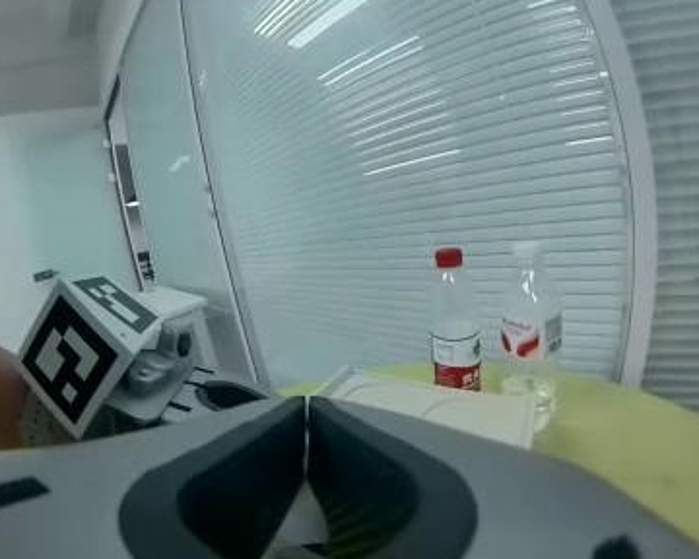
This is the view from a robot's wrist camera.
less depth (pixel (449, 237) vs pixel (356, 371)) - pixel (356, 371)
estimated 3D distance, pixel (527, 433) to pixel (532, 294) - 14.1 centimetres
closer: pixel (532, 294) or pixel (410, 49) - pixel (532, 294)
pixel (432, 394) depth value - 33.2 centimetres
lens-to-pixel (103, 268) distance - 211.8 centimetres
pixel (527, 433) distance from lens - 24.1 centimetres
